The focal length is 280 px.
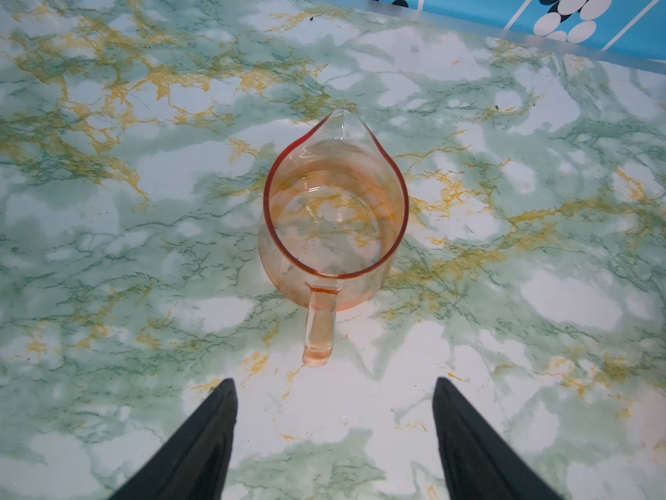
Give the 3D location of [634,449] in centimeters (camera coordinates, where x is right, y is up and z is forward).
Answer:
(22.1, -13.7, 21.4)

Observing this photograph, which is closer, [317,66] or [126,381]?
[126,381]

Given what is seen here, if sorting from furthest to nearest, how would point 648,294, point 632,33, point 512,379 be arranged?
point 632,33
point 648,294
point 512,379

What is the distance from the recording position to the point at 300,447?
0.649ft

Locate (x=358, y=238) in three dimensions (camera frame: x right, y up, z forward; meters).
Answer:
(0.022, 0.009, 0.228)

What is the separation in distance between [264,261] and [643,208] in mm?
343

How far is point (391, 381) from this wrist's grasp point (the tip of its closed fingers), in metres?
0.129

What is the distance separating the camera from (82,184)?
21.9cm

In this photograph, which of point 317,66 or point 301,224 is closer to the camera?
point 301,224

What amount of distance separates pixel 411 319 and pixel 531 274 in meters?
0.109

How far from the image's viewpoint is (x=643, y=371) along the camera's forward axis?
22.5 cm

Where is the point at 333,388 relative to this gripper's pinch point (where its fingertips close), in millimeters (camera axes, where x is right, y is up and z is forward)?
(1, -47, 109)

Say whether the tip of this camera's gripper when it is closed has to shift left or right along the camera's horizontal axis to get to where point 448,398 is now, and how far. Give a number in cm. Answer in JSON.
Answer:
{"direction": "right", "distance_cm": 3.5}

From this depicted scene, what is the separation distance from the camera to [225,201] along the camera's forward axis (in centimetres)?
22.5

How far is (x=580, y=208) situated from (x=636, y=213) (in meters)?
0.055

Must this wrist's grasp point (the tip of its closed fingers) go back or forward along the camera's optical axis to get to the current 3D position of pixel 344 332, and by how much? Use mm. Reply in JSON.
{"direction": "forward", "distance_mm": 117}

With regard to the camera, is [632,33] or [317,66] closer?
[317,66]

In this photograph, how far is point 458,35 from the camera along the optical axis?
0.908 feet

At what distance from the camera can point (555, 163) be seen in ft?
0.839

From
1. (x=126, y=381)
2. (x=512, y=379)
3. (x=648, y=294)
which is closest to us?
(x=126, y=381)

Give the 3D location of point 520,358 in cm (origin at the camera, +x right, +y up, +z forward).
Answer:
(14.5, -7.7, 22.0)

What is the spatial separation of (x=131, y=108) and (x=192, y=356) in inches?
7.87

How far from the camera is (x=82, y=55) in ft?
0.786

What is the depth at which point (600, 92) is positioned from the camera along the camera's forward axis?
276 millimetres

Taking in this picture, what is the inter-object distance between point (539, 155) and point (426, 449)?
0.831 feet

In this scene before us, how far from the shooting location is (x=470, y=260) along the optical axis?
0.232 metres

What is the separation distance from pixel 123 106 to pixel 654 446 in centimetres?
48.9
